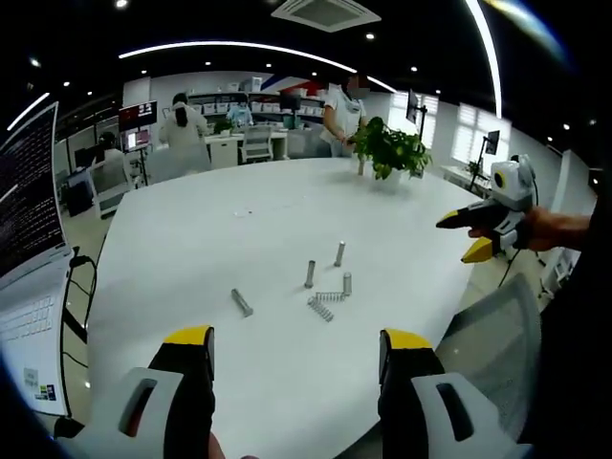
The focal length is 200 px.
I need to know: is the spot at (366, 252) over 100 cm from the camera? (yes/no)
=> No.
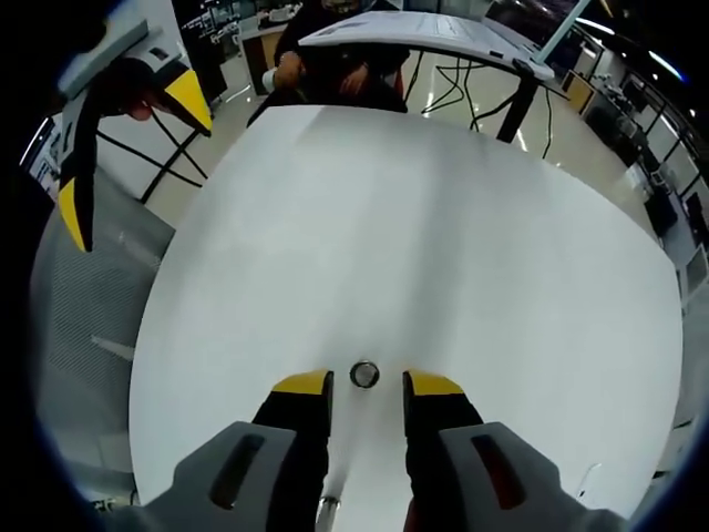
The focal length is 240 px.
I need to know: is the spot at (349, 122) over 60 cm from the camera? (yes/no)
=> No.
